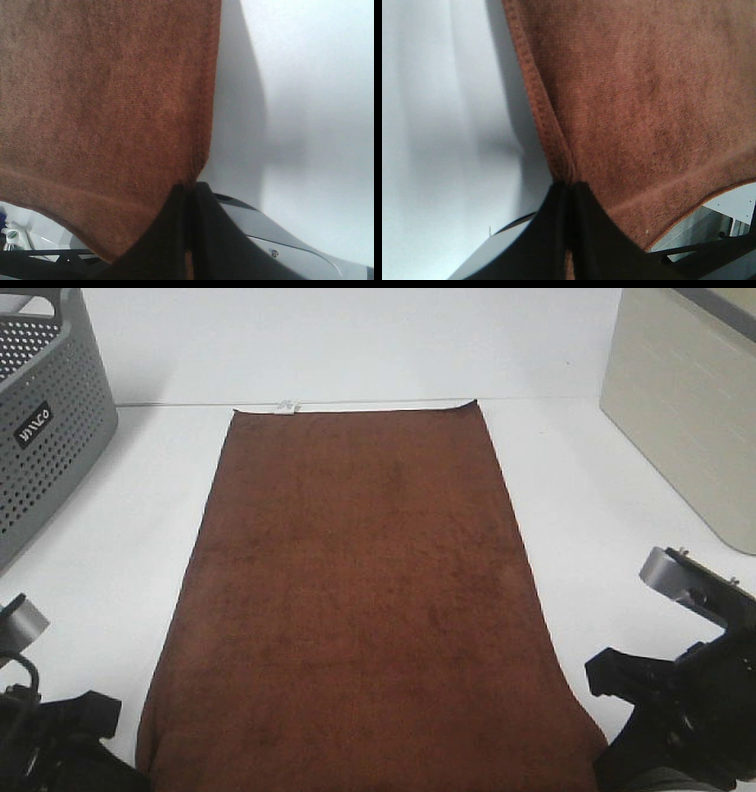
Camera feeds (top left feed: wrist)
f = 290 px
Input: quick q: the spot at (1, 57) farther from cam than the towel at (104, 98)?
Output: yes
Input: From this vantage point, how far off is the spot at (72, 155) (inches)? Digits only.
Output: 7.6
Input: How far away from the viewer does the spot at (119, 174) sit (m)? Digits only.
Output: 0.175
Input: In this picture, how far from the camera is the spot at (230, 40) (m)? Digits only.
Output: 0.140
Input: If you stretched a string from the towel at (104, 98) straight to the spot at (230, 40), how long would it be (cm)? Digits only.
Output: 8.2
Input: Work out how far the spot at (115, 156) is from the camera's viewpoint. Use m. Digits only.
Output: 0.175
